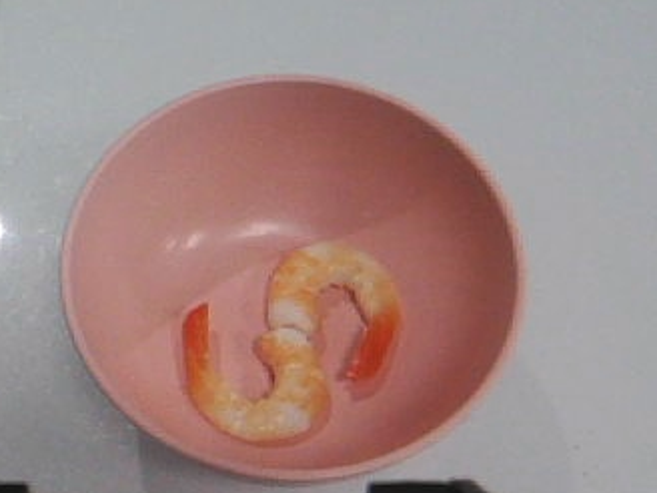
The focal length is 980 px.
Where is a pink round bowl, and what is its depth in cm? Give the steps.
Location: (143, 175)
Endpoints: (63, 279), (521, 279)
Span in pixels = 521 - 63 = 458 px
True span ≈ 12.9 cm
Distance = focal length * true span / span in pixels = 980 * 12.9 / 458 = 27.6 cm
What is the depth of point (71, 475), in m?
0.318
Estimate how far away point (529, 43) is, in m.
0.393
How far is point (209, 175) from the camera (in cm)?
32.2
